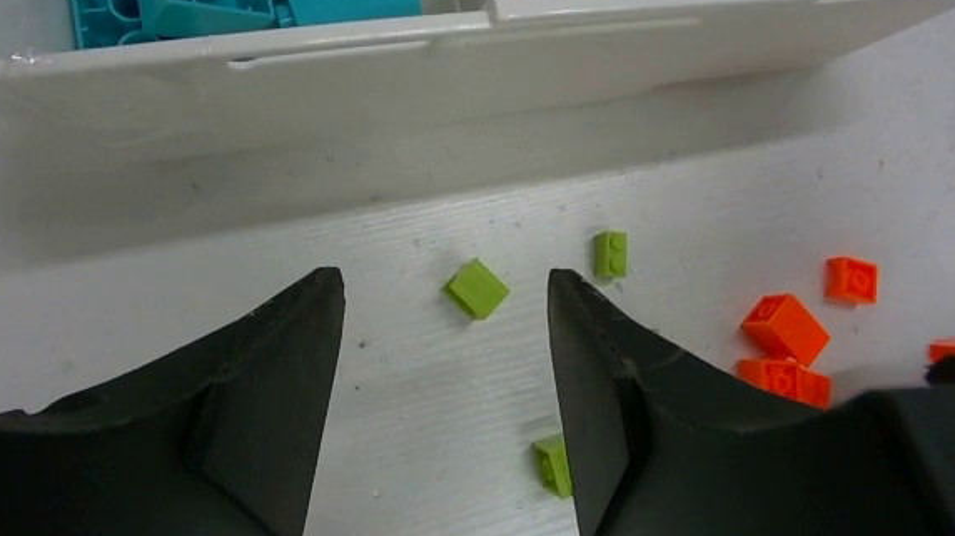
If the green brick near (611, 244) were slid to the orange brick near (778, 326), which way would it move in the image, down or up? down
Compared with the orange brick near (778, 326), is the green lego near (478, 293) further right or left in the photo? left
Hey, how would you shift the green lego near (478, 293) so it ends up where the green brick near (611, 244) is? Use the camera's left/right, up/down and forward/back. (Unit: inches) 1.8 inches right; 0.6 inches up; 0.8 inches forward
